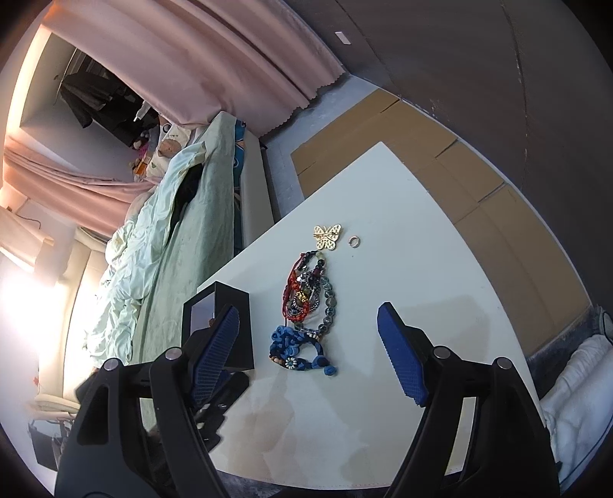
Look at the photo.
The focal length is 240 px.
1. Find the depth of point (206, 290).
It's about 0.315 m away.
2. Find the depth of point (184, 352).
It's about 0.074 m away.
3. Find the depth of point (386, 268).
It's about 0.219 m away.
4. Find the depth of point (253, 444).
It's about 0.218 m away.
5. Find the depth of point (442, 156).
It's about 0.696 m away.
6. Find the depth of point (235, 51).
It's about 1.029 m away.
